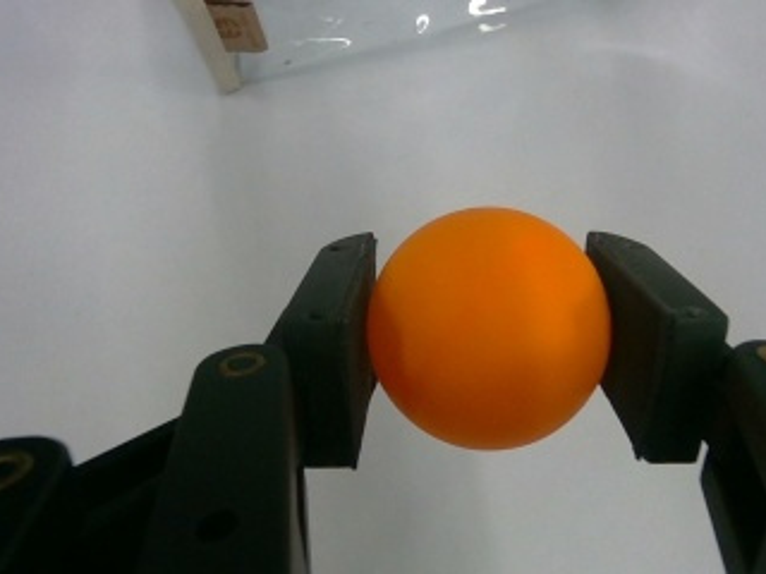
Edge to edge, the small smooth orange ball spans 42mm.
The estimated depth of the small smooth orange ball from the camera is 84mm.
